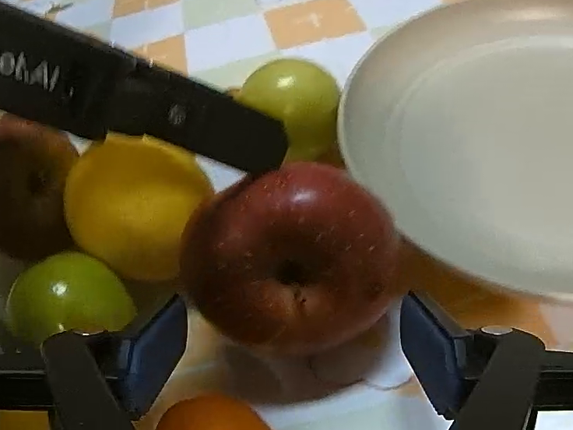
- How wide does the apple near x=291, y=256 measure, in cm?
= 5.3
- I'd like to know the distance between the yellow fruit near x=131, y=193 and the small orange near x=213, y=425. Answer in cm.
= 8.8
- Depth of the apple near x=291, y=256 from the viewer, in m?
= 0.139
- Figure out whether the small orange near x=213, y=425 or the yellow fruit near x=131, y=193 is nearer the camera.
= small orange
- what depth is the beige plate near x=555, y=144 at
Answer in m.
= 0.232
